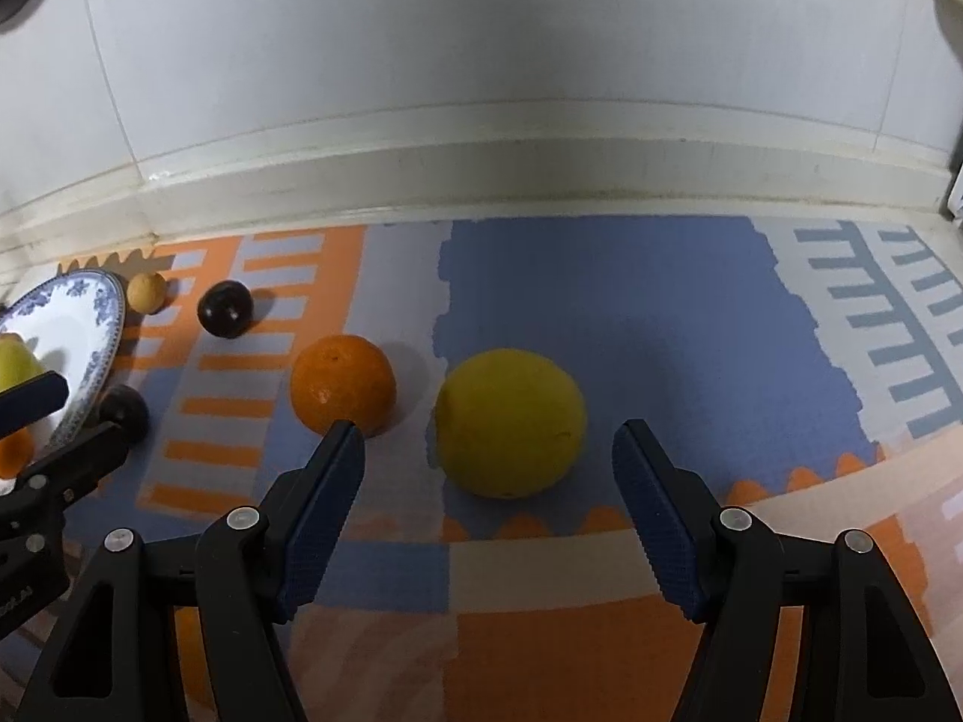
Imagine walking toward the camera from a point far beyond both objects along its line of sight. Which would you reach first, the dark fruit at [225, 308] or the large yellow fruit at [508, 409]?
A) the dark fruit
B) the large yellow fruit
A
If the orange at [341, 375] were spun around to face directly away from the large yellow fruit at [508, 409], which side of the picture would it be facing, right or left?
A) right
B) left
B
Which side of the frame, right or left, would you cut away to lose the small tan fruit at [146, 291] while keeping the orange at [341, 375]?
A) left
B) right
A
Would the large yellow fruit at [508, 409] lead if the large yellow fruit at [508, 409] and the small tan fruit at [146, 291] got reeled in toward the camera together?
A) no
B) yes
B
Which side of the frame, left or right, would you cut away to lose the small tan fruit at [146, 291] while keeping the large yellow fruit at [508, 409]?
A) left
B) right
A
